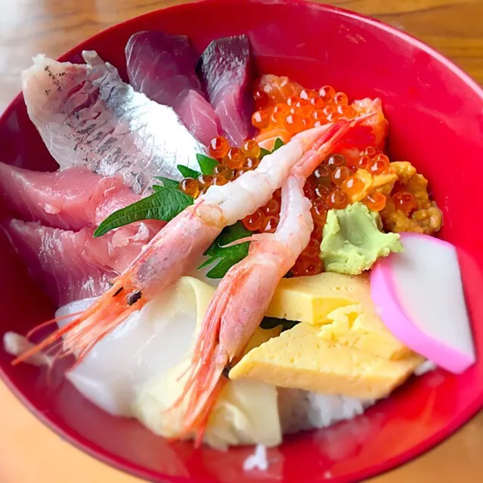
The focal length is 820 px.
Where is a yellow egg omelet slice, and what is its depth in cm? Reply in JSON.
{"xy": [323, 365], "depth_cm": 21.0}
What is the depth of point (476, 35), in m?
0.30
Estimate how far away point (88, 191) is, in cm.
24.9
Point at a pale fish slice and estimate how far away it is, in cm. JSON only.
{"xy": [105, 122], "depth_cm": 26.7}
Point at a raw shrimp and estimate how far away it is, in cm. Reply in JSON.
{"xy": [186, 244], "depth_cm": 22.6}
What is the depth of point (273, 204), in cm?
24.0
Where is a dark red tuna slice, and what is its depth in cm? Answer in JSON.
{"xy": [230, 85], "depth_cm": 26.9}
